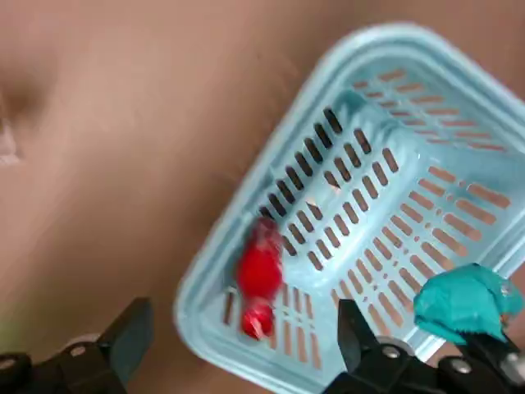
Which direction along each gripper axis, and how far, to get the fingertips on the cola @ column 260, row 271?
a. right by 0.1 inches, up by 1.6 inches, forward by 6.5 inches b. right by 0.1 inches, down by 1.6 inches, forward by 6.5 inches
b. right by 0.1 inches, down by 1.6 inches, forward by 6.5 inches

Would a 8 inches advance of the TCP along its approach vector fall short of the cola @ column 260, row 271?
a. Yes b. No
b. No

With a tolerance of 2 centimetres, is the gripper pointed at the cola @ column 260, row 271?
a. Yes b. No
b. No

